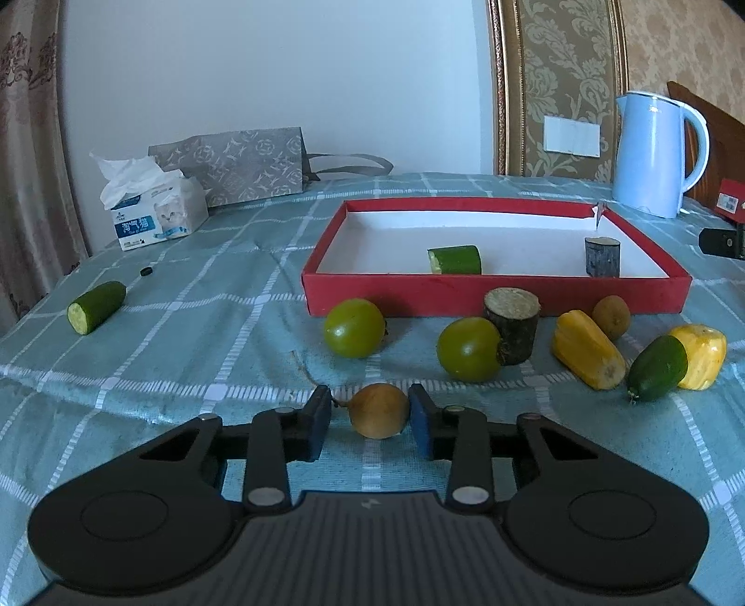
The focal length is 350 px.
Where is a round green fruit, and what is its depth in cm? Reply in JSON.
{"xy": [466, 346], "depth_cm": 16.7}
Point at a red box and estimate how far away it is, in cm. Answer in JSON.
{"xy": [409, 293], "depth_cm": 22.5}
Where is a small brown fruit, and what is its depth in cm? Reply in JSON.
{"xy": [611, 314], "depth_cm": 19.1}
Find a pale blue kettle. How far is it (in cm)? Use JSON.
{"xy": [650, 182], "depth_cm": 44.8}
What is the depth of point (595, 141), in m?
0.681
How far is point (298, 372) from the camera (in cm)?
19.7
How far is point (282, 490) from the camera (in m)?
0.062
